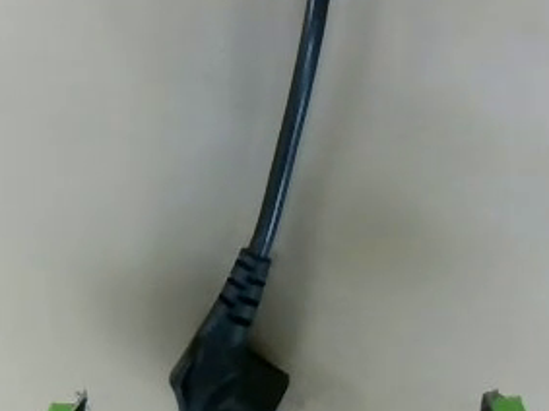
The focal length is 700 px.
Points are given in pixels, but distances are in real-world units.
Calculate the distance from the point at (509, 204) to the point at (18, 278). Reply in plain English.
Somewhere around 17.4 centimetres.

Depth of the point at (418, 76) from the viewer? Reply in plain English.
Looks like 21.7 centimetres.

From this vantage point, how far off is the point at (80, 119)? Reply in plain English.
23.0 centimetres from the camera.

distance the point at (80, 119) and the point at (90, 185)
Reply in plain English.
approx 2.3 centimetres

